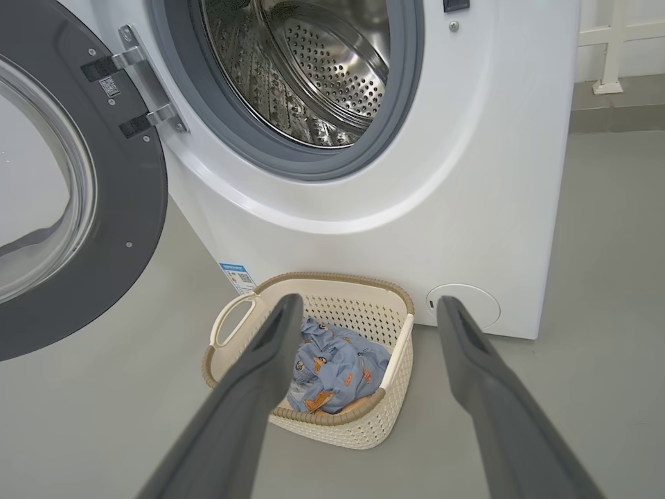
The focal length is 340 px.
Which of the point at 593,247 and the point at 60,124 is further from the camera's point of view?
the point at 593,247

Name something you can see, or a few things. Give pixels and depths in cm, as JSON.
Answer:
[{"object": "white railing", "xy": [615, 56], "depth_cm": 79.7}]

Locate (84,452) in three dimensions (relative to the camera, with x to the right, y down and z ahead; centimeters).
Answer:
(-41.6, 34.0, 58.3)

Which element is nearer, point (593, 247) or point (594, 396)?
point (594, 396)

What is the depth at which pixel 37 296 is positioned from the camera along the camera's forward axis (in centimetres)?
45.0

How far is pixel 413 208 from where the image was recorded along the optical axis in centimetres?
39.8

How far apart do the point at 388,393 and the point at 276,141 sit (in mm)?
361

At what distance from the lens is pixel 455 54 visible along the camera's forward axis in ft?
0.949

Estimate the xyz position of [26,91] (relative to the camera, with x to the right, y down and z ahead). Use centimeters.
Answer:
(-32.8, -17.0, 37.3)

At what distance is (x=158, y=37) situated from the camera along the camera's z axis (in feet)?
1.328

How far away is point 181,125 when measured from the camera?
1.601ft

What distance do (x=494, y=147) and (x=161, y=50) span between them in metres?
0.399

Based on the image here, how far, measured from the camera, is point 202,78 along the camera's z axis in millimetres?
439

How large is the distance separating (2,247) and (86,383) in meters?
0.420

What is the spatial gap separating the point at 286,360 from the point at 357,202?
385mm

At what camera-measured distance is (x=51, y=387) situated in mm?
734

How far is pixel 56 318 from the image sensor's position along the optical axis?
0.474m

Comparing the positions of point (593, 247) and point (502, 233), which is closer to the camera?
point (502, 233)
